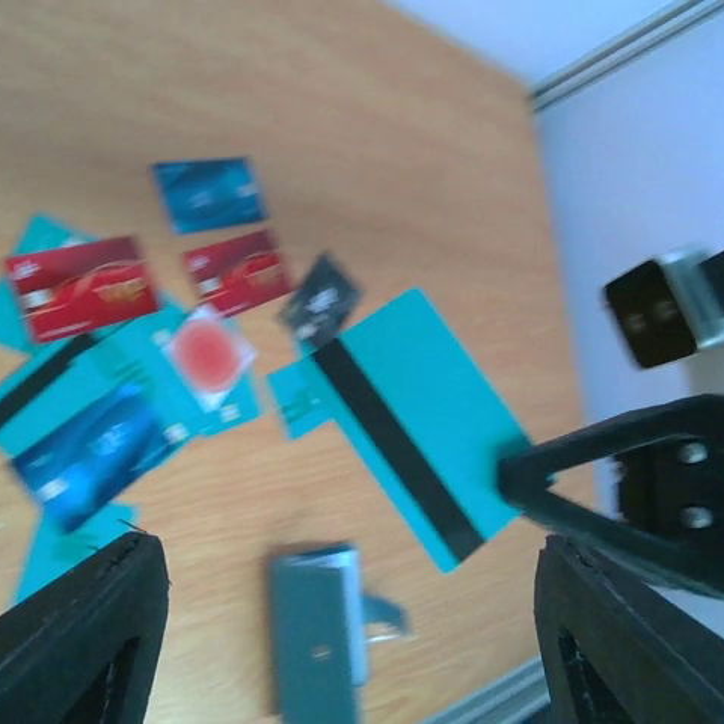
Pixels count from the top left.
How much approach distance remains between the fingertips and the thin credit card @ (239, 275)? Report lengths in inches.
About 14.0 inches

Tell me the sideways offset of the thin credit card @ (239, 275) relative to the end effector. Report lengths in inches.
Left 3.4 inches

